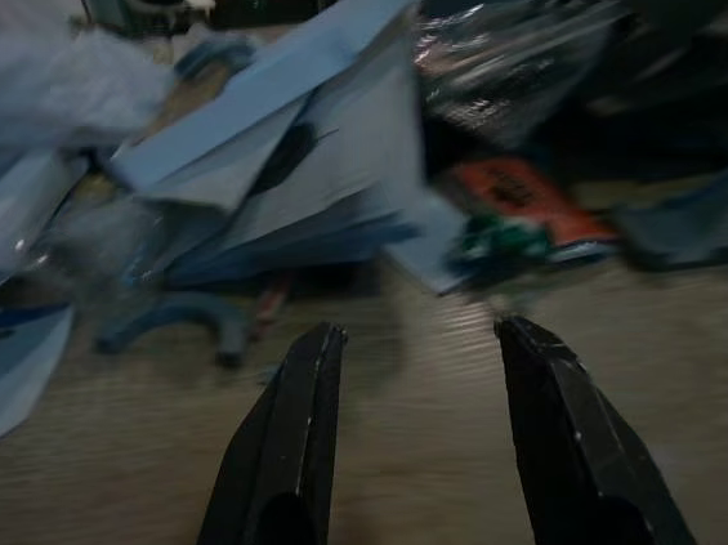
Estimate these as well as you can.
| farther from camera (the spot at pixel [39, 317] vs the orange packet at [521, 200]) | orange packet at [521, 200] |
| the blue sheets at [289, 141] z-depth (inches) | 10.3 |
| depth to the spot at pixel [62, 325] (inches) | 9.4 |
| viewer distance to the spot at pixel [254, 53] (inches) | 12.9 |
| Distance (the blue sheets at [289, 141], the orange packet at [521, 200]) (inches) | 4.9 |
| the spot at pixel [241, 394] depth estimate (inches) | 8.0 |
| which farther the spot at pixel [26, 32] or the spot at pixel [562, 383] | spot at pixel [26, 32] |
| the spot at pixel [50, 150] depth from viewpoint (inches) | 11.2 |
